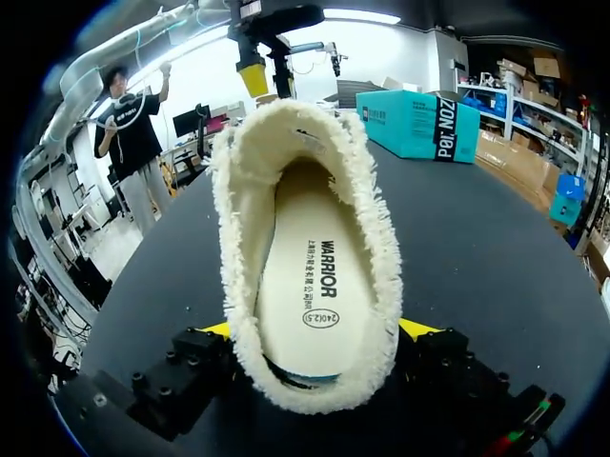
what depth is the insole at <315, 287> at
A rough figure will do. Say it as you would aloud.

Four inches.

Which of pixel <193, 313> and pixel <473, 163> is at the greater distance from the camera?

Pixel <473, 163>.

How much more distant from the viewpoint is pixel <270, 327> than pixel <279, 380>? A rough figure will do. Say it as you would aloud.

One inch.

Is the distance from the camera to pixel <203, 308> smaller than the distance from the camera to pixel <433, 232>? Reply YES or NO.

YES.

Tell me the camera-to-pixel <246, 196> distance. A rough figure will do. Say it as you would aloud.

Four inches.

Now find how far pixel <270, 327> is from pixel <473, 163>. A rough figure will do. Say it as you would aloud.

Twenty-three inches.

